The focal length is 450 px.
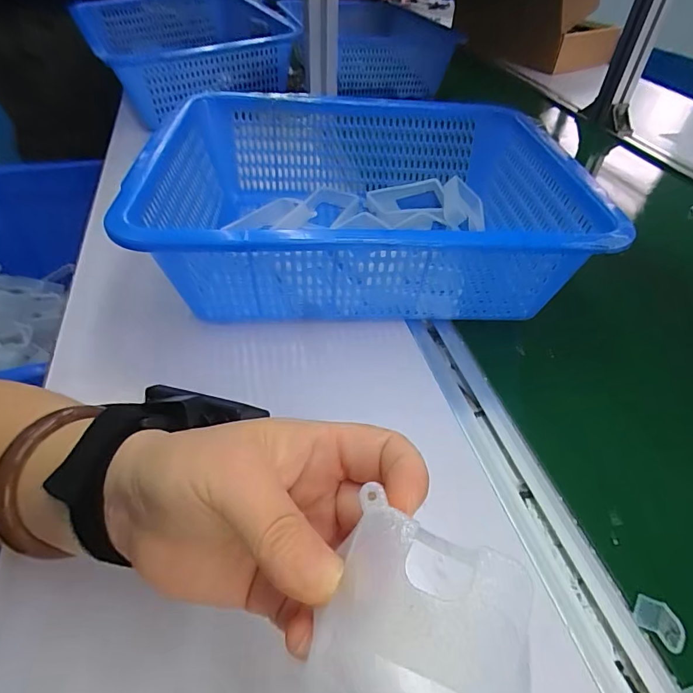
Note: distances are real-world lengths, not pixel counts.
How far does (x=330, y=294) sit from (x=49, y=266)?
0.73m

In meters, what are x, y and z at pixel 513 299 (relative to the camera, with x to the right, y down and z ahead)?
(0.146, -0.042, 0.387)

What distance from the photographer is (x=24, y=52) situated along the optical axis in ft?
3.39

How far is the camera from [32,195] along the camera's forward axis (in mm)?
777

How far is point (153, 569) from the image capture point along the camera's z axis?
0.18 m

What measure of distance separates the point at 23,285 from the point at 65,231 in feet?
0.39

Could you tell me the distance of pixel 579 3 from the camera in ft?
3.41

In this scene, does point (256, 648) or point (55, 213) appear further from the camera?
point (55, 213)

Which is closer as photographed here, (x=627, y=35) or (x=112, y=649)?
(x=112, y=649)

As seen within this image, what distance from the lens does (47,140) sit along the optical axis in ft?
3.81

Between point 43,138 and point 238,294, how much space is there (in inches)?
45.85

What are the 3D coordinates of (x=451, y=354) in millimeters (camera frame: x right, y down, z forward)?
(95, 5, 405)

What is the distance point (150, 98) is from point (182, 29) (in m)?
0.40

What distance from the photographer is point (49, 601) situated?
24.9cm

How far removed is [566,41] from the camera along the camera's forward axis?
1083mm

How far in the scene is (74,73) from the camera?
3.381 ft

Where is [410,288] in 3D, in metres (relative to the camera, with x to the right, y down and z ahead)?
(0.055, -0.051, 0.378)

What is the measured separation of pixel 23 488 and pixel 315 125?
467 mm

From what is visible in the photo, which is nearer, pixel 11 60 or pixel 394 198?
pixel 394 198

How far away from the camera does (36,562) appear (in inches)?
9.98

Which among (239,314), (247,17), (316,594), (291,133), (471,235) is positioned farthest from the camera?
(247,17)

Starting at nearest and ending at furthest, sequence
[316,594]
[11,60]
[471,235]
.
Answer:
1. [316,594]
2. [471,235]
3. [11,60]
